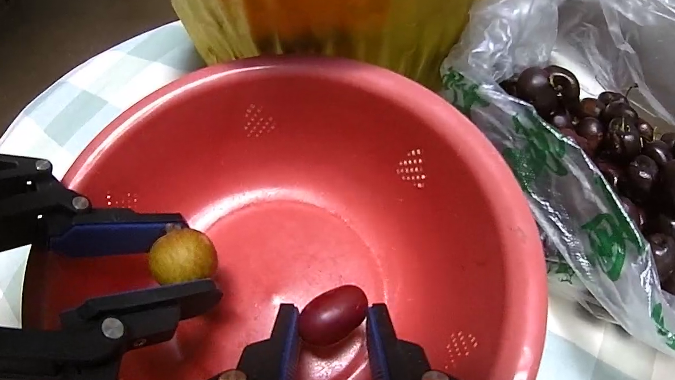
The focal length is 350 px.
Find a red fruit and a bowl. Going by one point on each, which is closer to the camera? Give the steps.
Red fruit: pixel (333, 322), depth ≈ 11.6 cm
Bowl: pixel (330, 128), depth ≈ 16.0 cm
Depths: 11.6 < 16.0
Closer to the camera: red fruit
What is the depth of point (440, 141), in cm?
13.2
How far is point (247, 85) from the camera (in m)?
0.151
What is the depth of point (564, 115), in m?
0.181
